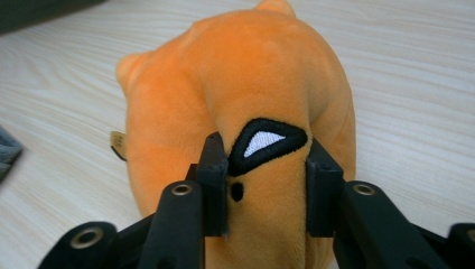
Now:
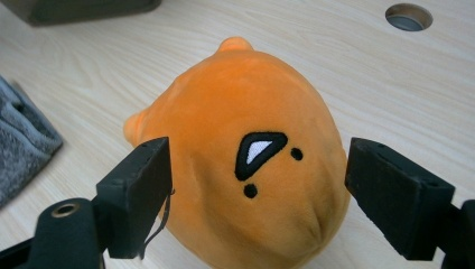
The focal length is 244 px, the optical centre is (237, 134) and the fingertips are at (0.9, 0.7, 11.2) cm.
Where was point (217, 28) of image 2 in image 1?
[179, 6]
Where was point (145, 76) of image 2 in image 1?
[105, 66]
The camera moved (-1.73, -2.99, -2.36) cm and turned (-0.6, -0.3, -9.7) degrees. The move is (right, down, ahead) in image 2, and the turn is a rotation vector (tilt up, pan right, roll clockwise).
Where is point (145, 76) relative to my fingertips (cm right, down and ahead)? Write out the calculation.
In image 1: (105, 66)
Lens distortion: small
With the camera's turn undone = (105, 66) rotated by (0.6, 0.3, 9.7) degrees = (120, 42)
Parallax in y = 42 - 76 = -34 px
Pixels from centre = 42 - 134 = -92 px
Depth = (focal length * move down - pixels from centre * move ahead) / parallax = (244 * (-2.99) - (-92) * (-2.36)) / (-34) = (-729.56 - 217.12) / (-34) = -946.68 / (-34) = 27.8 cm
Right of the camera = (x - centre x) * depth / focal length = (145 - 237) * 27.8 / 244 = -10.5 cm
Down from the camera = (y - centre y) * depth / focal length = (76 - 134) * 27.8 / 244 = -6.6 cm
From the fingertips = (right, down, depth) - fingertips = (-10.5, -6.6, 27.8) - (0.9, 0.7, 11.2) = (-11.4, -7.3, 16.6) cm
Between the fingers? no
